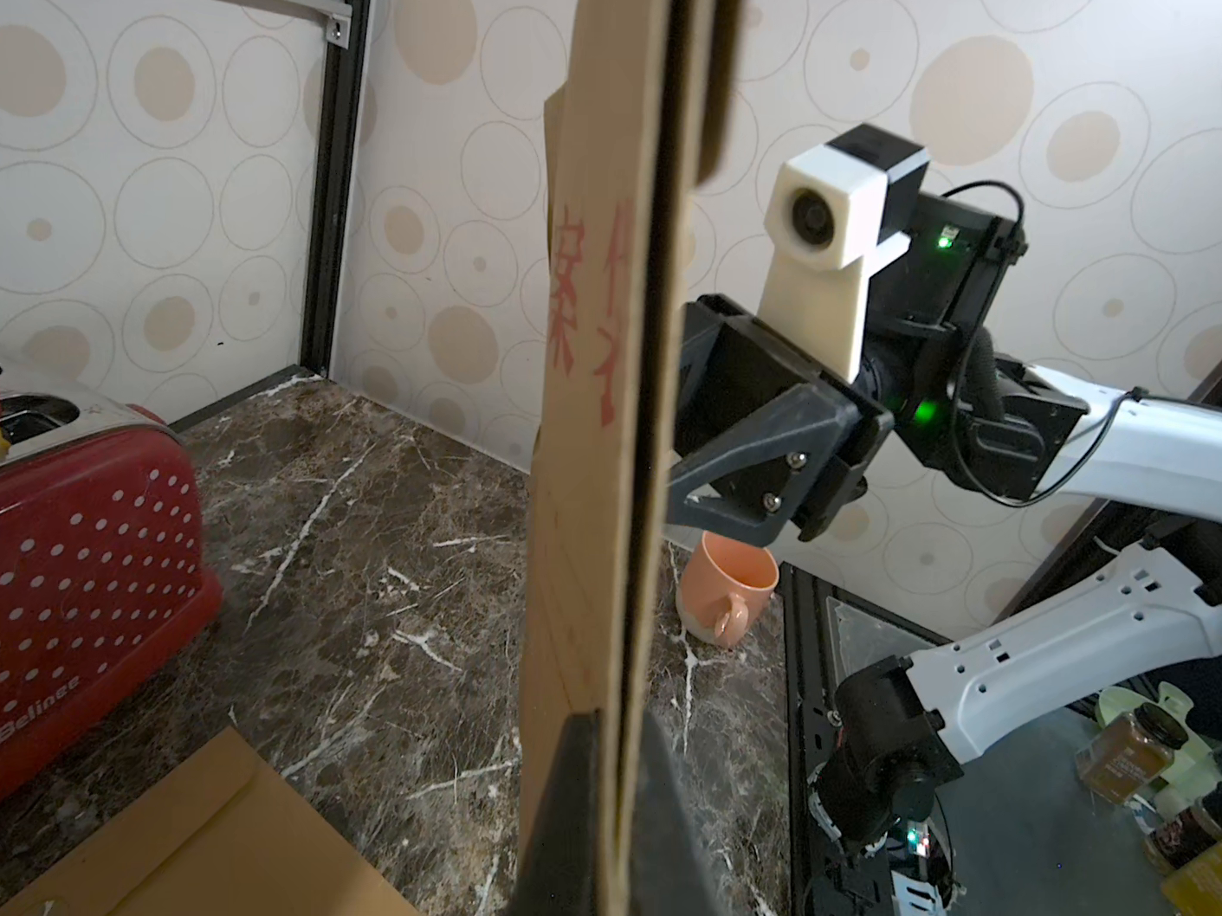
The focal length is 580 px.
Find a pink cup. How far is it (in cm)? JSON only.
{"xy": [728, 579], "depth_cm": 58.7}
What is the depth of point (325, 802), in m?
0.401
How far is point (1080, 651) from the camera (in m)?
0.421
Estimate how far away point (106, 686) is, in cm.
38.5
